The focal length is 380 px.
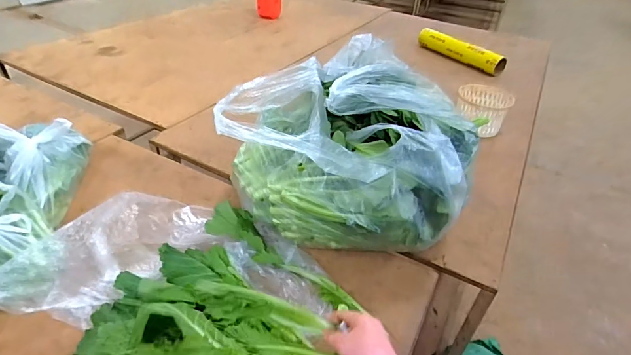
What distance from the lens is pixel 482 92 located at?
4.402 ft

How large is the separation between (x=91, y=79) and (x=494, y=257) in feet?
4.883

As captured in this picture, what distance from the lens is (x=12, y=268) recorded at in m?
0.594

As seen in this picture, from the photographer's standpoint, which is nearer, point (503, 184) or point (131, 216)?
point (131, 216)

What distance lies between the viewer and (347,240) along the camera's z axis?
0.741 meters

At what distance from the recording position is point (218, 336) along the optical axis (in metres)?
0.546

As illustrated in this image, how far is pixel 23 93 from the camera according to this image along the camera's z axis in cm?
126.6

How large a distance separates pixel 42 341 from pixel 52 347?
2.5cm

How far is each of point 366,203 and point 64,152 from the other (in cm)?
75.7

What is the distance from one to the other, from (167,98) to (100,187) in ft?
1.665

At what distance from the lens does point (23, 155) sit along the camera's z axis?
86.1cm

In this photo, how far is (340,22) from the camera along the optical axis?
2.517 meters

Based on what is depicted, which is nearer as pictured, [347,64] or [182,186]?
[347,64]

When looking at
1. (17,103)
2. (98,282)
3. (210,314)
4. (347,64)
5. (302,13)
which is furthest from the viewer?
(302,13)

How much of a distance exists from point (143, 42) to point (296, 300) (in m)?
1.603

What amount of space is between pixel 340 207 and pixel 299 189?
9.0 cm

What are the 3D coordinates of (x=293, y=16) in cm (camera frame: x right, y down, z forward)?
(-14.3, -104.9, 246.8)

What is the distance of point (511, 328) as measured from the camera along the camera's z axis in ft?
5.036

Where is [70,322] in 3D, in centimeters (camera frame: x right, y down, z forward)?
(-42.7, 25.3, 65.9)

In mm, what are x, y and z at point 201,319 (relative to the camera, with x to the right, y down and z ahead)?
(-171, 213, 569)

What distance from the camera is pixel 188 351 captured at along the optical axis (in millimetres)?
506

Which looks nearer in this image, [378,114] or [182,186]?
[378,114]

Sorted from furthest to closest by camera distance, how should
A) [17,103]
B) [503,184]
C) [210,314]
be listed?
[17,103], [503,184], [210,314]
